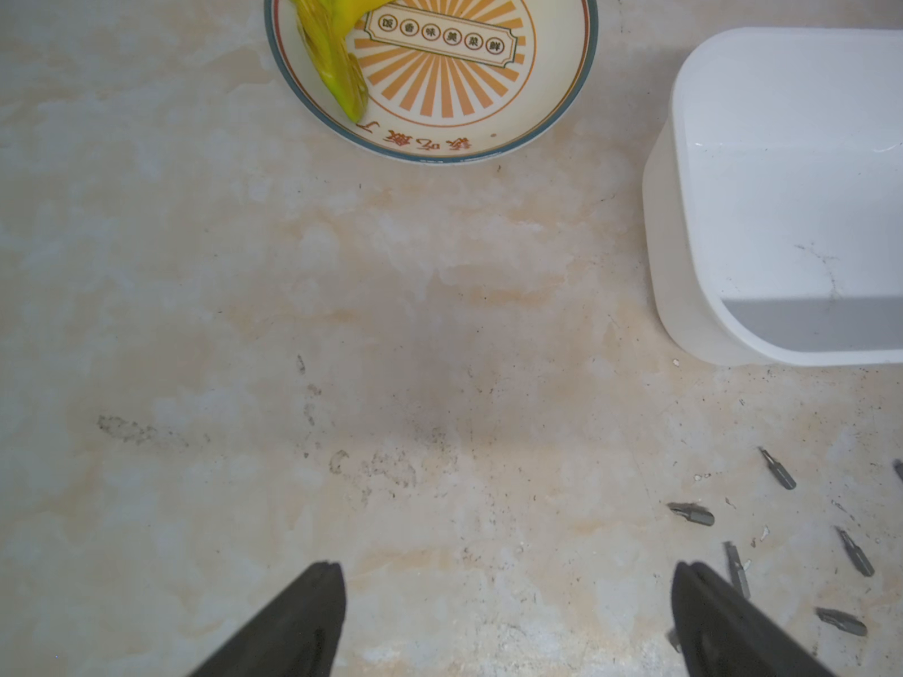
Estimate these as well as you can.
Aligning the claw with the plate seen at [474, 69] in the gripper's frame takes 1.1cm to the left and 12.9cm up.
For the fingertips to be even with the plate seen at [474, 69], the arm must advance 23.2cm.
